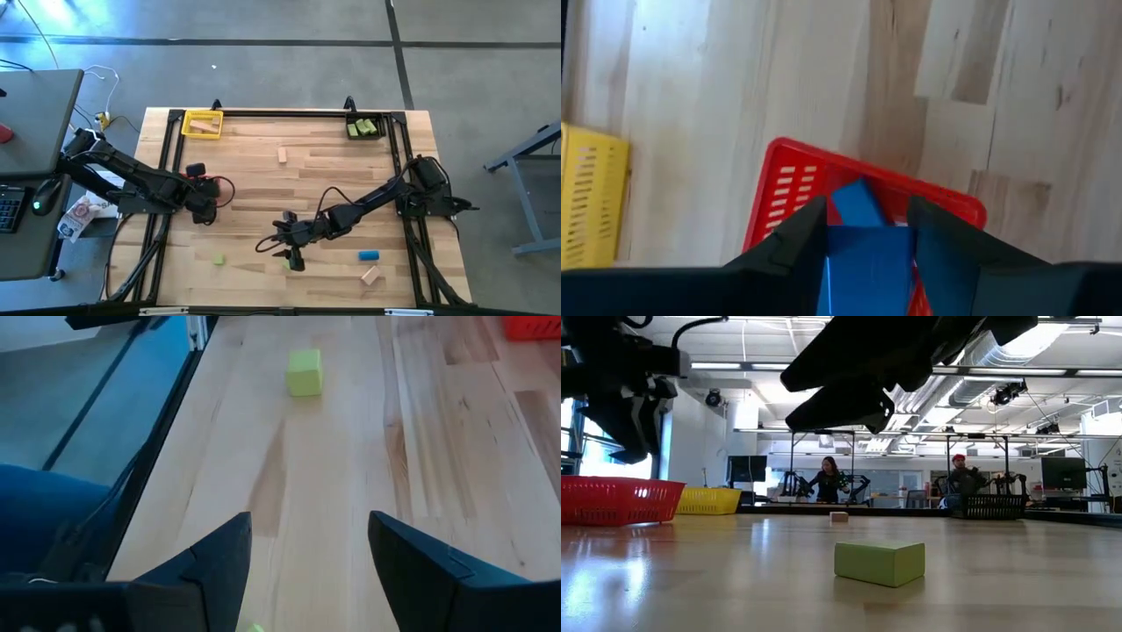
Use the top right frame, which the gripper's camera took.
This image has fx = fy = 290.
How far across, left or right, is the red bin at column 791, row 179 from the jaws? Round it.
left 4 centimeters
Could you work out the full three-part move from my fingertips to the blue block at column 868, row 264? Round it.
left 0 centimeters, then down 1 centimeter, then back 2 centimeters
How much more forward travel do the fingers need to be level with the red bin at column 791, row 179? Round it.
roughly 6 centimeters
